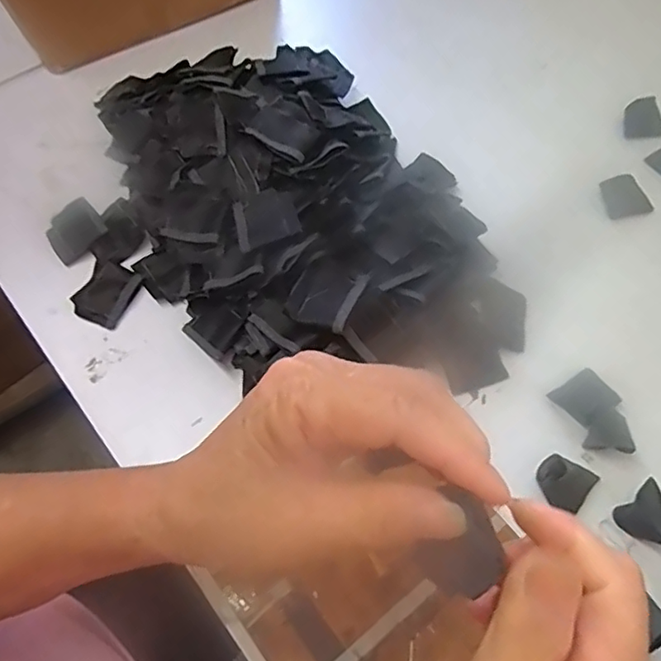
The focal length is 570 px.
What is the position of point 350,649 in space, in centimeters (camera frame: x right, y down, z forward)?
(1.3, 19.9, 35.9)

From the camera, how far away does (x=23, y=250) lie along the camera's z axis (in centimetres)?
50.8

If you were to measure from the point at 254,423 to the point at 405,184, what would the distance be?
33.3 cm

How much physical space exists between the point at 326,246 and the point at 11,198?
0.32 metres

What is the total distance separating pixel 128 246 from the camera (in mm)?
501

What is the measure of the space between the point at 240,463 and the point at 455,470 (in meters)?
0.07

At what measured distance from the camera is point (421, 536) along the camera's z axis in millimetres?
179

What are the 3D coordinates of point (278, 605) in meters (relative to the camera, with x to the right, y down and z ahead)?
(-0.033, 0.177, 0.371)

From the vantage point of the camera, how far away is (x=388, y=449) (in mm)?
176

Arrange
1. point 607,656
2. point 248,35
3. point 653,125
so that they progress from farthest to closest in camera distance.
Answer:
point 248,35, point 653,125, point 607,656

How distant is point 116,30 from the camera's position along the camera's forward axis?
2.027 ft

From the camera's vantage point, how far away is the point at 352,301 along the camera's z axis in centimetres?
41.3

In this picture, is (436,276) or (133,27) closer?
(436,276)

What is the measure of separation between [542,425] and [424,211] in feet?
0.62

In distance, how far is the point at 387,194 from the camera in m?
0.46

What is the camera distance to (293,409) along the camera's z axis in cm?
17.5

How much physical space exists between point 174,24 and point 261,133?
0.28m

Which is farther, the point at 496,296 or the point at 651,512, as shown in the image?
the point at 496,296

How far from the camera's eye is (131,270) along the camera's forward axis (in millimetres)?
497

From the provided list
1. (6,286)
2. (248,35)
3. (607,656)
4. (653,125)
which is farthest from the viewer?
(248,35)

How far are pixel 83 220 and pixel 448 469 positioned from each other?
44.4cm

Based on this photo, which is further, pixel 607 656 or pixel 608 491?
pixel 608 491

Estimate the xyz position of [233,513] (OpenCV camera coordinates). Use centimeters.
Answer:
(-3.0, 5.7, 18.0)
